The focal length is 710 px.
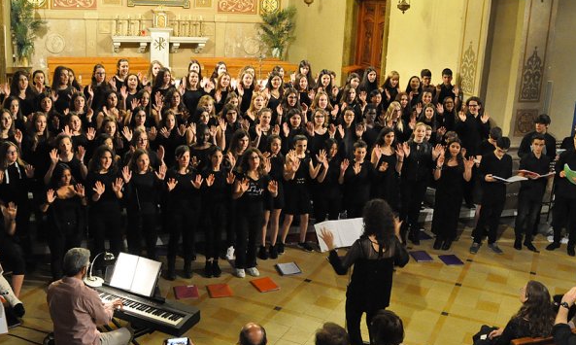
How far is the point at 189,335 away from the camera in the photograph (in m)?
6.50

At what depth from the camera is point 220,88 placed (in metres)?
10.0

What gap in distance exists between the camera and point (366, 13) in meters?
15.3

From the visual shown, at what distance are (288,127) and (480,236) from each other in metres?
2.79

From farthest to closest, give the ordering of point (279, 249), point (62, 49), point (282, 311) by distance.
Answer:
point (62, 49)
point (279, 249)
point (282, 311)

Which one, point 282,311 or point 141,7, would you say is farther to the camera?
point 141,7

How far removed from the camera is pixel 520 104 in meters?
11.2

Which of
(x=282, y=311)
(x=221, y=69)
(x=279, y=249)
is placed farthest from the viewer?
(x=221, y=69)

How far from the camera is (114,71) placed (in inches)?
638

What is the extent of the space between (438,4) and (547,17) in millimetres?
2111

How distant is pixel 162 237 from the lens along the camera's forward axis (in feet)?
27.6

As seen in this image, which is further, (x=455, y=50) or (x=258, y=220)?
(x=455, y=50)

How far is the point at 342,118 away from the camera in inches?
372

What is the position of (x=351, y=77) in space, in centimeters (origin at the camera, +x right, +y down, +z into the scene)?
(96, -145, 1085)

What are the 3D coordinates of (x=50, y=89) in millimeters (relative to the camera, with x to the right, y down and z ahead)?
(-3008, -1048, 8976)

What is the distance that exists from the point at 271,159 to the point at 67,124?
92.4 inches

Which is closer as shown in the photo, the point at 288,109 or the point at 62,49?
the point at 288,109

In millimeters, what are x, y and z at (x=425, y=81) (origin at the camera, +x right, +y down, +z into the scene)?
(2096, -1388, 10804)

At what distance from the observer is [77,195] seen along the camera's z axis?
6989mm

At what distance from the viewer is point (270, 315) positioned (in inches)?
274

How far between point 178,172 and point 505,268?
4.08 m

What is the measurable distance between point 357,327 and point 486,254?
11.7 ft

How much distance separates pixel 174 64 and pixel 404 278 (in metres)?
11.7
